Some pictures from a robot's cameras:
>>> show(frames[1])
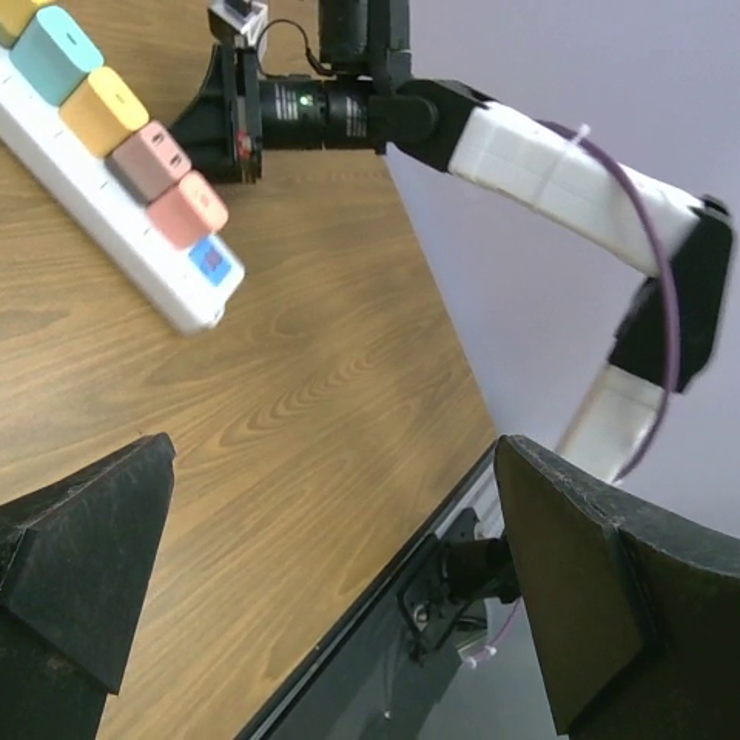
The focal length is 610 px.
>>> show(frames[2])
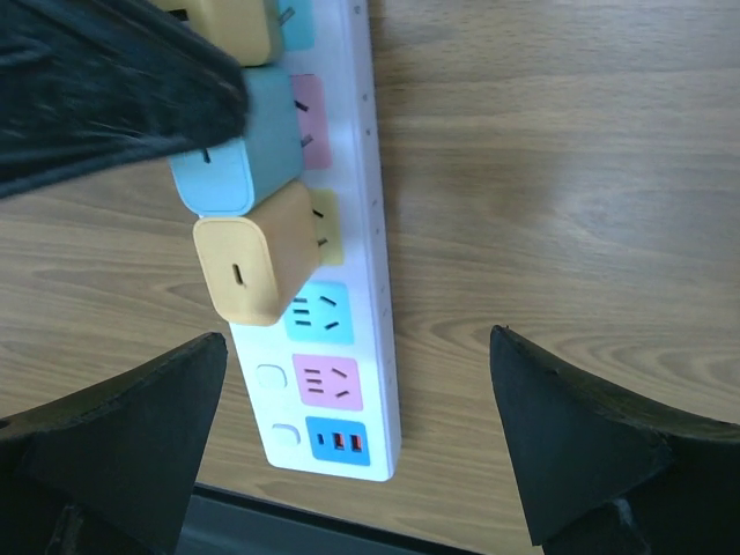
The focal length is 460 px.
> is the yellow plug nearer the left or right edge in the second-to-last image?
left
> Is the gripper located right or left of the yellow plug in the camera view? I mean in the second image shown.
right
